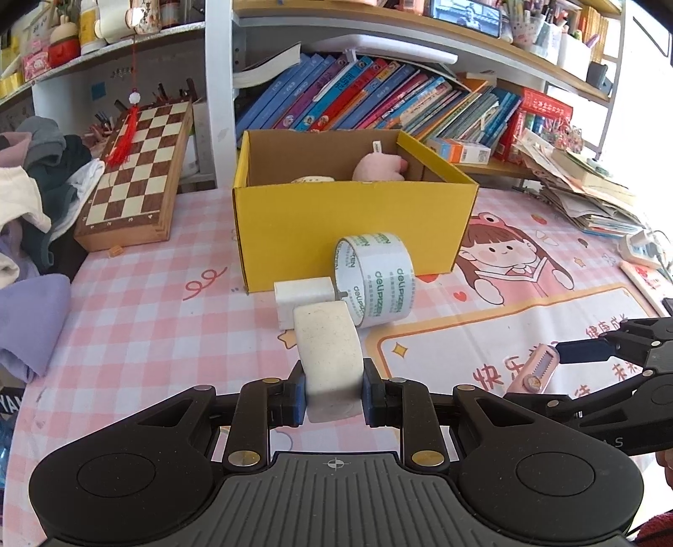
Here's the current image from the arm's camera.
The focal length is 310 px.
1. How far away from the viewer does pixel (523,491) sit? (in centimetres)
Close to 4.4 cm.
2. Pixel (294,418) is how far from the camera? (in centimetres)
Roughly 9.8 cm.
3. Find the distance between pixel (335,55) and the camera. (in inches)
I'd estimate 18.5 in.
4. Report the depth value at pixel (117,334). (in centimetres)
Its depth is about 26.1 cm.
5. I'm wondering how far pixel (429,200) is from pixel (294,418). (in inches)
Looks like 9.8 in.
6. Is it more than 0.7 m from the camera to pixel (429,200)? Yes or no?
No.
